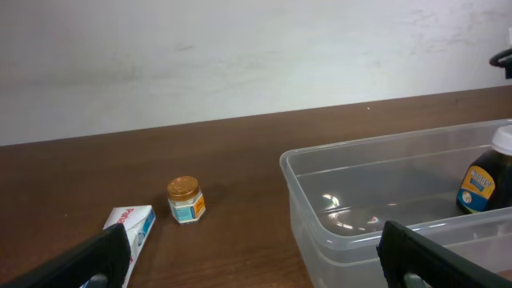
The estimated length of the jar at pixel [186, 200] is 6 cm.
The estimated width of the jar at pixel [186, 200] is 4 cm.
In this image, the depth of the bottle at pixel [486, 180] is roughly 28 cm.
